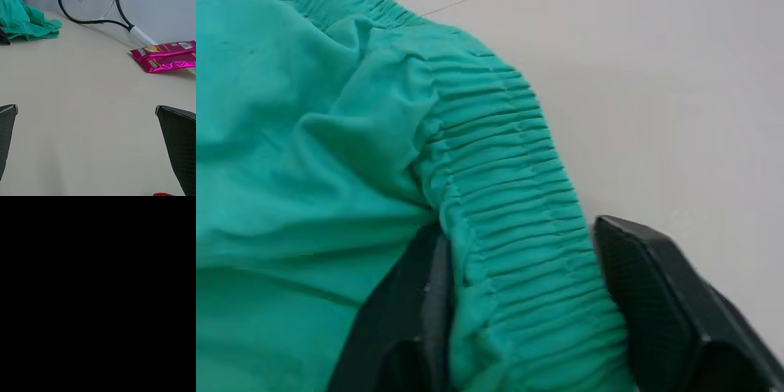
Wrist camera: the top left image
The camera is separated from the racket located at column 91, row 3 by 79.4 centimetres.
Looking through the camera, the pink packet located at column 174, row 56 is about 59.4 centimetres away.
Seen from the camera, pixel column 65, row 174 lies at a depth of 18.3 centimetres.
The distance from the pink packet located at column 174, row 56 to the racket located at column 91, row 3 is 41.0 centimetres.
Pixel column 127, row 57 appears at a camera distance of 59.1 centimetres.
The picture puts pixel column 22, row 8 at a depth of 50.9 centimetres.
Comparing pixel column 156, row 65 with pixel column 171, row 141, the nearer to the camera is pixel column 171, row 141.
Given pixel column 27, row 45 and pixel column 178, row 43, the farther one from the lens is pixel column 178, row 43.
